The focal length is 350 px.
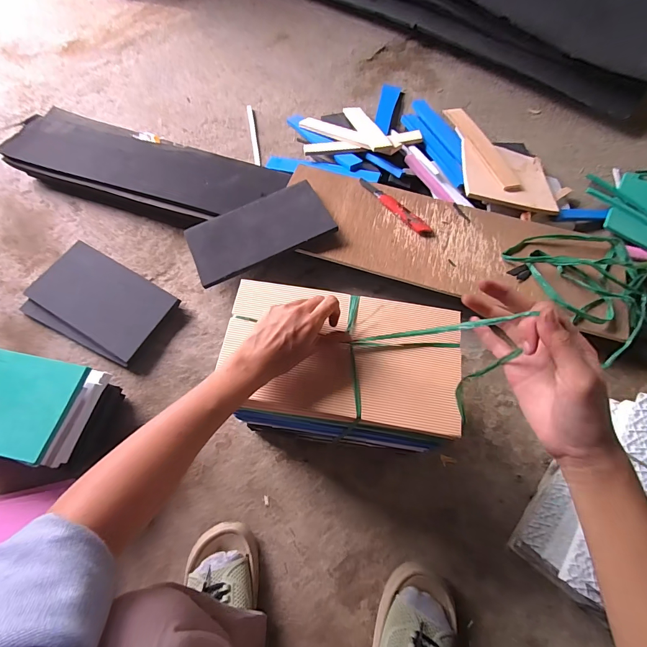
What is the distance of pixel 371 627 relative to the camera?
0.505 m

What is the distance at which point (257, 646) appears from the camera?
0.381 meters

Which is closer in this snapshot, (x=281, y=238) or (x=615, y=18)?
(x=281, y=238)

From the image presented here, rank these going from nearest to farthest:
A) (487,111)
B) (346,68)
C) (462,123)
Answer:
(462,123), (487,111), (346,68)

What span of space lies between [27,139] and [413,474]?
3.674 feet

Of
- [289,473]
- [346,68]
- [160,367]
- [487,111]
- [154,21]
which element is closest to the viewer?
[289,473]

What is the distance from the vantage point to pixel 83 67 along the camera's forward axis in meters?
1.094

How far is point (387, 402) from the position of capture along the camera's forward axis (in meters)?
0.402

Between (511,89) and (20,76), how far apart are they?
1.477 m

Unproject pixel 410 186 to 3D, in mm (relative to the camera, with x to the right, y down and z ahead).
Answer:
(199, -315, 810)

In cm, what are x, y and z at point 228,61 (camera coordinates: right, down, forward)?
(-29.7, -81.6, 109.6)

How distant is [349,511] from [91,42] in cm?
158.9

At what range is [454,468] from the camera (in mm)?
592

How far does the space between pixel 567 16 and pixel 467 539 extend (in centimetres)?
133.8

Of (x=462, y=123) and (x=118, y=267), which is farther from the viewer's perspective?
(x=462, y=123)

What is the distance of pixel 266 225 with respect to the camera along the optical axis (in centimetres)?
71.0

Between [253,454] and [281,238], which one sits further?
[281,238]

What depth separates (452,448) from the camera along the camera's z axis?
0.603m

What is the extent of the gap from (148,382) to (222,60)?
103.5 cm

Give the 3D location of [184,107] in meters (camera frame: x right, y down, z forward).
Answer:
(-0.397, -0.614, 0.999)

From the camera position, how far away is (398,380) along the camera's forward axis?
404 mm

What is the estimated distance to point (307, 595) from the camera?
518mm

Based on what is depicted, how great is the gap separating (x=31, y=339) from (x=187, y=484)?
0.423m
